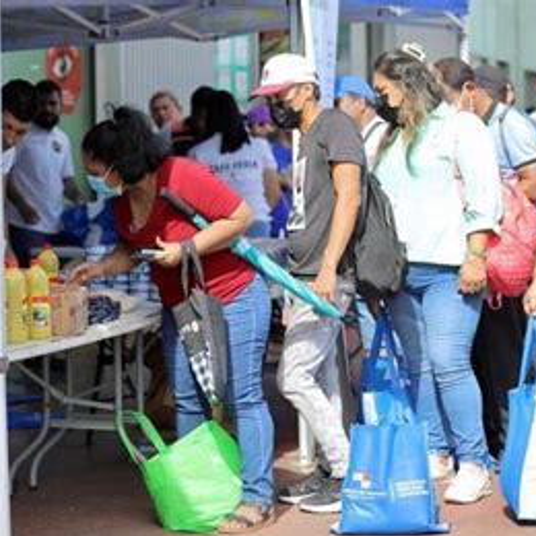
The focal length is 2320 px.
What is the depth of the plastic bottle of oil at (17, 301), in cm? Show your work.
Edges: (11, 257), (15, 344)
Real span: about 31.8 cm
Apparent span = sqrt((15 - 11)^2 + (344 - 257)^2) = 87 px
Distance = focal length * real span / apparent span = 2320 * 31.8 / 87 = 848.0 cm
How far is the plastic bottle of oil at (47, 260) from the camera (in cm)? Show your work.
Edges: (41, 248), (59, 277)
Real span: about 14.5 cm
Apparent span = sqrt((59 - 41)^2 + (277 - 248)^2) = 34 px
Distance = focal length * real span / apparent span = 2320 * 14.5 / 34 = 989.4 cm
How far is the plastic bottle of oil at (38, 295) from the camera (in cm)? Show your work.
Edges: (37, 260), (40, 339)
Real span: about 29.8 cm
Apparent span = sqrt((40 - 37)^2 + (339 - 260)^2) = 79 px
Distance = focal length * real span / apparent span = 2320 * 29.8 / 79 = 875.1 cm
